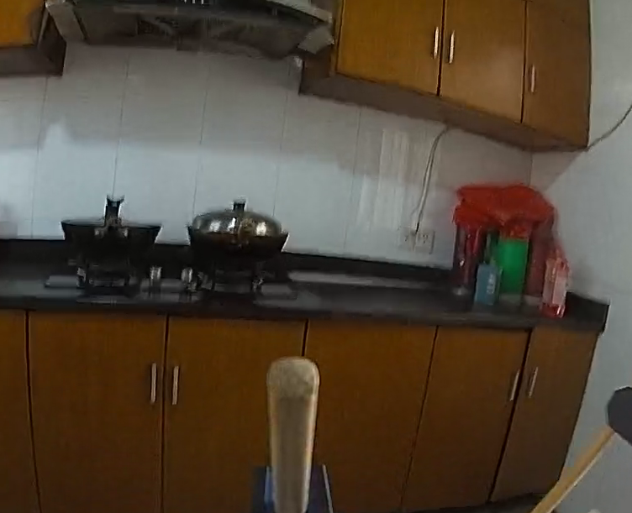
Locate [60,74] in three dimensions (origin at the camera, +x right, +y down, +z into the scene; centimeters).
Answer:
(-90.6, -70.9, 164.9)

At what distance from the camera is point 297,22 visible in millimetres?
1456

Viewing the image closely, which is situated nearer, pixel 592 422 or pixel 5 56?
pixel 5 56

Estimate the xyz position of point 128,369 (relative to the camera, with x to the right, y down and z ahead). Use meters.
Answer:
(-0.494, 0.284, 1.269)

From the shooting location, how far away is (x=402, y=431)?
1543 millimetres

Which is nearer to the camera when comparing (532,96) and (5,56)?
(5,56)

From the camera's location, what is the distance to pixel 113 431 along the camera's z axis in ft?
4.17

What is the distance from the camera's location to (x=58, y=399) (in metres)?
1.22

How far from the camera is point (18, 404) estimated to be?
1.18 meters

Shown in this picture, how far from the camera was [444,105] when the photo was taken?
178.6cm

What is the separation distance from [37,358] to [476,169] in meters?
1.85

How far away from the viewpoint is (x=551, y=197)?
6.990 ft

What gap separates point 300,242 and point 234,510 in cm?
101.3

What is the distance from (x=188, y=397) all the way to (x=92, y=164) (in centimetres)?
94.3

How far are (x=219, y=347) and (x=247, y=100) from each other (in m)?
0.99

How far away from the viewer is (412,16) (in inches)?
64.21

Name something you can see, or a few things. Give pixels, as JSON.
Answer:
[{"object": "wooden chopstick", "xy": [292, 447]}]

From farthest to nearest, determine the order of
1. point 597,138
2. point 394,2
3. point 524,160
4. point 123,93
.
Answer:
point 524,160, point 597,138, point 123,93, point 394,2
